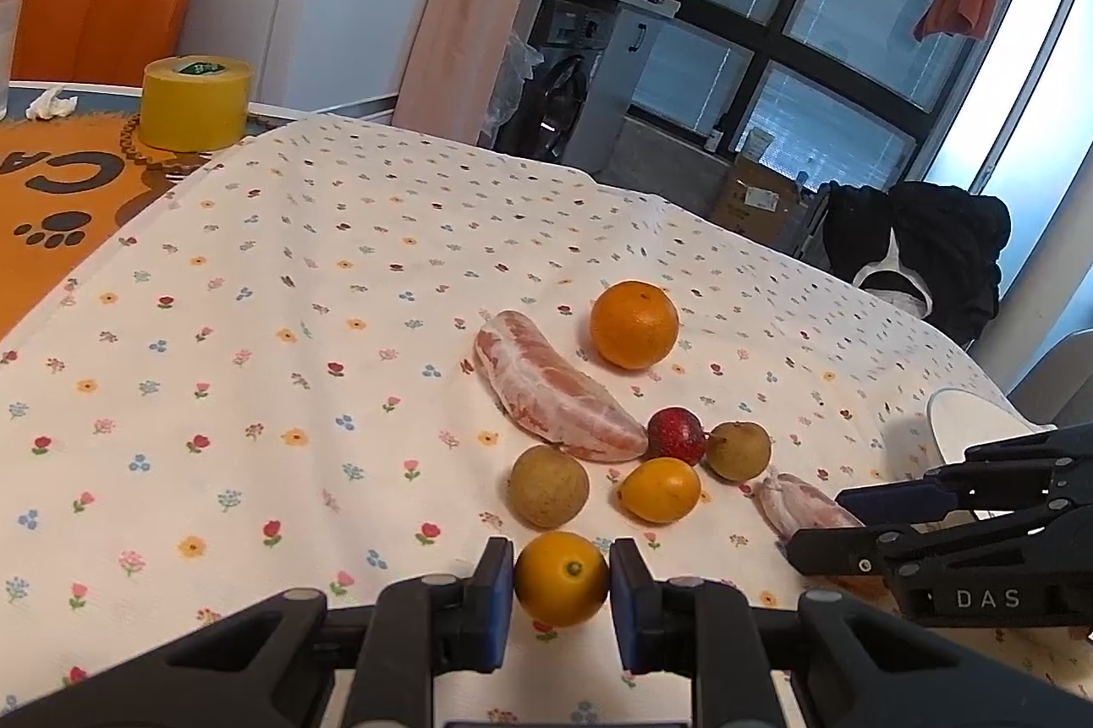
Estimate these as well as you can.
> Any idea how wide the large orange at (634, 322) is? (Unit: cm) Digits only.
4.1
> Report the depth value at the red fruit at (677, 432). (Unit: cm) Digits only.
24.3
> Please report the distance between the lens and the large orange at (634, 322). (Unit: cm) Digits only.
28.2
